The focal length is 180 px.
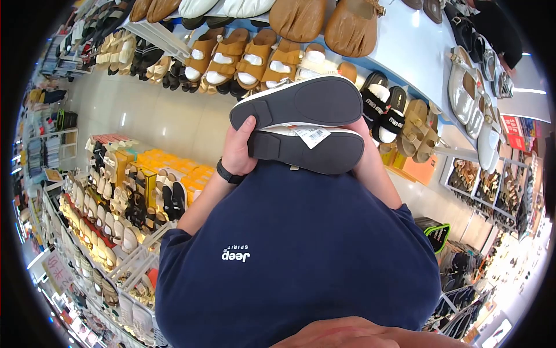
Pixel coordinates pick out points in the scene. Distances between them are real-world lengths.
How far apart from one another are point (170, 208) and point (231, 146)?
0.98 metres

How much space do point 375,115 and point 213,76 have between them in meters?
0.56

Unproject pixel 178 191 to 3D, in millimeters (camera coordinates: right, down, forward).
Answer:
(-697, 86, 1013)

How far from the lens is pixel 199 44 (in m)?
0.44

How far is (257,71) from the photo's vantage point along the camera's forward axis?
1.644 feet

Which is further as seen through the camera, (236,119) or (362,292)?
(236,119)

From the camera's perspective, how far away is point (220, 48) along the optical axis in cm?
44.7

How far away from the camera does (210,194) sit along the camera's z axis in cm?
34.6

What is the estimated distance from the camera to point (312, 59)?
459 millimetres

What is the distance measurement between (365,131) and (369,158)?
0.06 meters

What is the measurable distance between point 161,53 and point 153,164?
110.6cm

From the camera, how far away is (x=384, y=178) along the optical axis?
0.36 meters

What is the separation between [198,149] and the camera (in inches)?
66.17

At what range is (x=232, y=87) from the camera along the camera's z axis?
844 millimetres

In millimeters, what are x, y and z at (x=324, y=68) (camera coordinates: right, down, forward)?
(132, -368, 510)

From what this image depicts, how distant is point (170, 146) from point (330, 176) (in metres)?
1.94

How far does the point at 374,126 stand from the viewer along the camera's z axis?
56.8 cm

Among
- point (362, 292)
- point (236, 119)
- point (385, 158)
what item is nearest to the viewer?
point (362, 292)

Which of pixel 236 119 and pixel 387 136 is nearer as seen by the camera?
pixel 236 119

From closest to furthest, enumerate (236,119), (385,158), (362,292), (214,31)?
1. (362,292)
2. (236,119)
3. (214,31)
4. (385,158)

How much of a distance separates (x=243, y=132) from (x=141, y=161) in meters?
1.62

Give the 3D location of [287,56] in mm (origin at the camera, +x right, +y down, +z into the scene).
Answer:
(9, -378, 461)

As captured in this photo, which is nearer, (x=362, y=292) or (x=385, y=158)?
(x=362, y=292)
